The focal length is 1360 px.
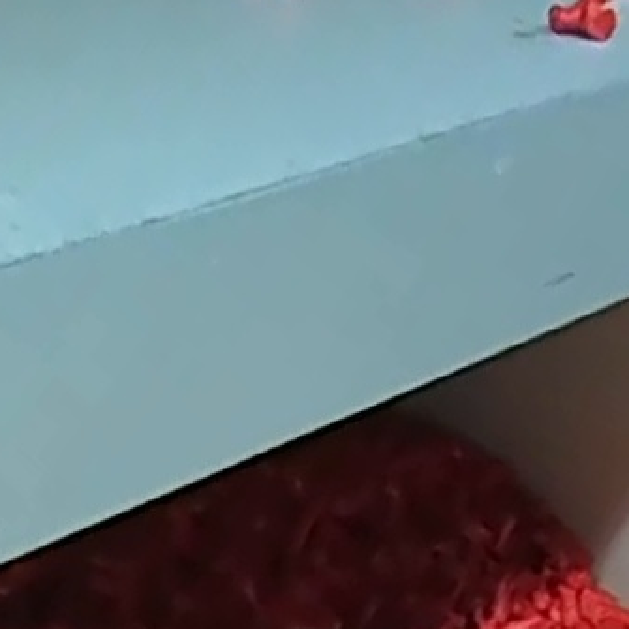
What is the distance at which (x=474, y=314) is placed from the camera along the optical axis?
32.4 cm

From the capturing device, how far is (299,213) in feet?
0.894

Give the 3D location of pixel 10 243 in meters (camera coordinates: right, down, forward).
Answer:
(-0.054, -0.013, 0.244)

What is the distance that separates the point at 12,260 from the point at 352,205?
76 mm

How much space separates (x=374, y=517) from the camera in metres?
0.569

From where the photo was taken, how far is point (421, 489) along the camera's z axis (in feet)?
1.881

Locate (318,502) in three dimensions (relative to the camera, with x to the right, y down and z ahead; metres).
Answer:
(0.002, 0.080, 0.574)

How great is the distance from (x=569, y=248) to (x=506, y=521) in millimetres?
250

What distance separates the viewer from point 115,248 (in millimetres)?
249

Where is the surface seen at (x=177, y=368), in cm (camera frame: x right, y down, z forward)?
(-2.7, 1.1, 27.0)

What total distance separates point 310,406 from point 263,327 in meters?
0.028

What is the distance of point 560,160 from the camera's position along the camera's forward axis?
315 mm

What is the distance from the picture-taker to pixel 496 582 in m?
0.532

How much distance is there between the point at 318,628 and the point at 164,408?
262mm

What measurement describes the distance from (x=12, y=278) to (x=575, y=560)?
0.361m

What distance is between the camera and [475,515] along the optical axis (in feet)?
1.826

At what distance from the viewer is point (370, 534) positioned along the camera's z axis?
1.838 feet

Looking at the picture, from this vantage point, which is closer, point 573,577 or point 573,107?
point 573,107
